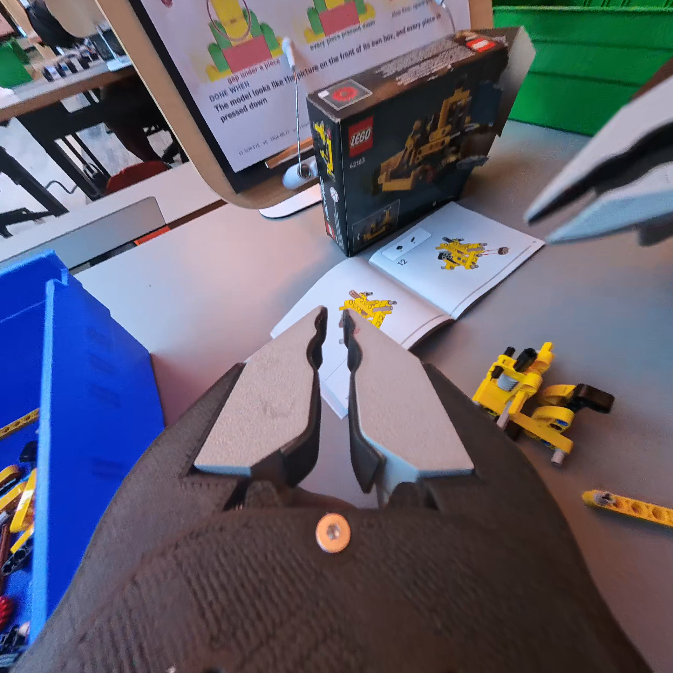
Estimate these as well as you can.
In camera coordinates, pixel [238, 17] has a depth of 20.7 cm.
Between pixel [175, 249] and pixel [267, 179], the greater distance from the camera belongs to pixel [175, 249].
The camera sees pixel [554, 333] at a depth of 20.5 cm.
In this image, the depth of pixel [489, 257] is roughly 25.1 cm.
